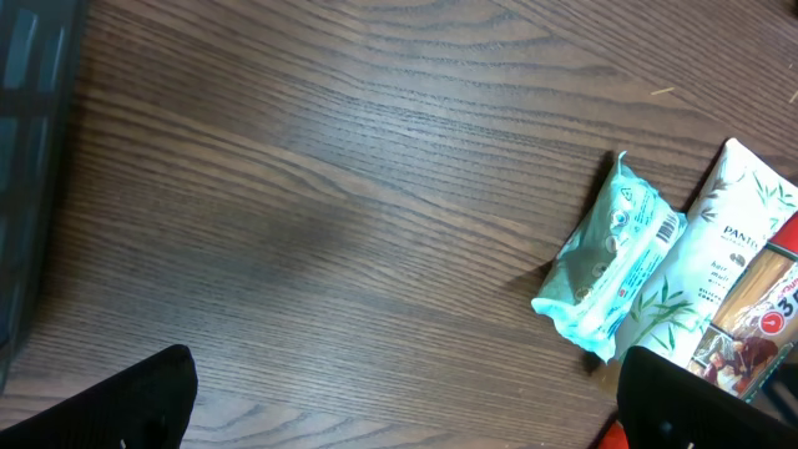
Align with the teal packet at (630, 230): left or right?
Looks like right.
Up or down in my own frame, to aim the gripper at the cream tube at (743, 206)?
In the tool frame, the vertical direction toward the cream tube at (743, 206) is down.
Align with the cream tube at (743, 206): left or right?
Looks like right.
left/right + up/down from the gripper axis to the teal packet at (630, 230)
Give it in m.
The gripper should go 0.150 m to the right and 0.046 m down.
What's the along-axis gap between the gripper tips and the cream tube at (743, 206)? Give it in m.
The cream tube at (743, 206): 0.194 m.
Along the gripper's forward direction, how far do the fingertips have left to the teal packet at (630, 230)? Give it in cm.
Looks like 16.4 cm.
